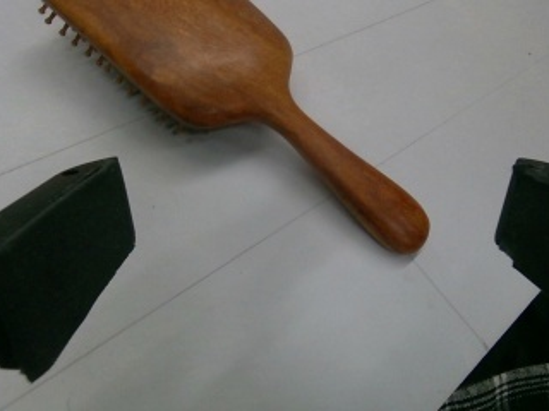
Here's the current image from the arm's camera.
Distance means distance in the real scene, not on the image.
spatial distance the point at 31,233 to the point at 55,274 = 0.01 m
the point at 337,35 camera depth = 0.26 m
viewer distance to the point at 357,357 = 0.17 m
far object the point at 55,274 vs the point at 241,132 = The point at 241,132
real distance the point at 357,357 to the point at 74,33 = 0.24 m
sensor-to-point at 412,129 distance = 0.23 m
distance camera to the point at 31,233 = 0.06 m
distance from camera to the point at 74,33 = 0.22 m
